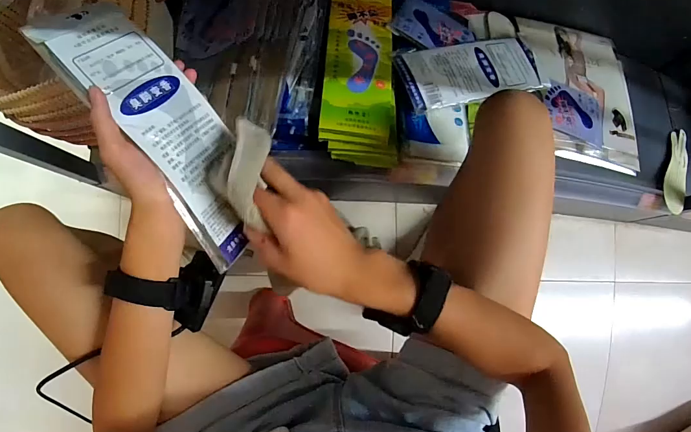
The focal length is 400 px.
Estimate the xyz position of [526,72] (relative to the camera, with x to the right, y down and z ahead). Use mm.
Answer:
(310, -243, 590)

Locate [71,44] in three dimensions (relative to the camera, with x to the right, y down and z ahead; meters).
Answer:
(-0.213, -0.153, 0.251)

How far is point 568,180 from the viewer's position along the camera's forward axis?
62.0 cm

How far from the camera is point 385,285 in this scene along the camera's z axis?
12.05 inches

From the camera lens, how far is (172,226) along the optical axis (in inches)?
11.51

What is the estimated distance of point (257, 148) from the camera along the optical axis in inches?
12.23

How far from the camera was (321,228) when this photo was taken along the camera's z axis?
0.957 feet

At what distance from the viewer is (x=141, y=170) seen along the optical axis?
266mm

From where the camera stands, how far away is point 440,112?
0.56m

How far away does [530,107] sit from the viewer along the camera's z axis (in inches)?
14.78

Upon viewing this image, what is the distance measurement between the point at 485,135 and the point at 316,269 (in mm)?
242

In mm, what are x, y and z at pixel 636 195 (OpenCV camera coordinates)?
(585, -64, 637)

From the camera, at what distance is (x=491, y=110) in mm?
399
